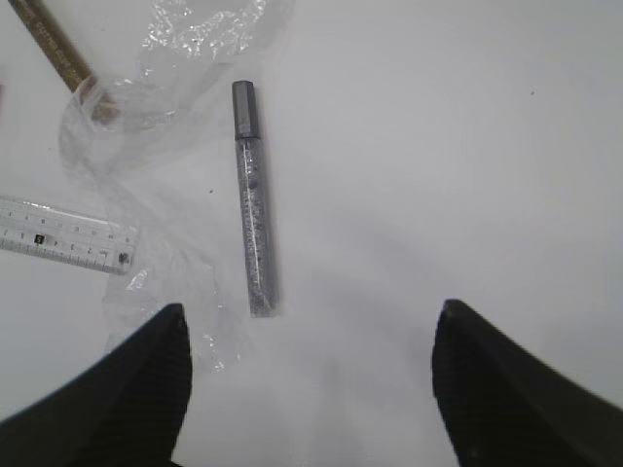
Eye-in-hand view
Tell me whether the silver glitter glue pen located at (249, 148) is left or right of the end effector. left
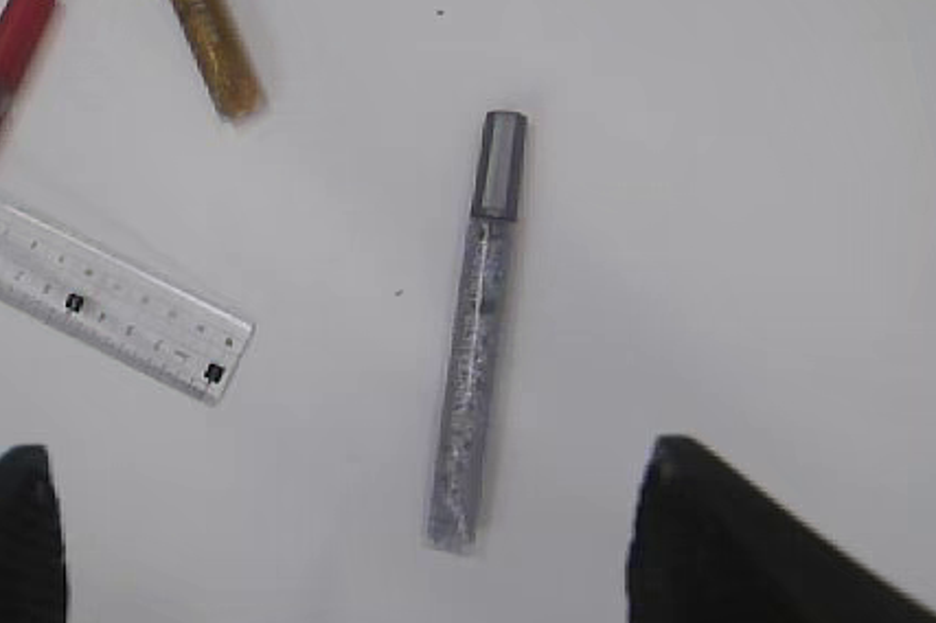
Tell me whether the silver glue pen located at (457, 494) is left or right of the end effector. right
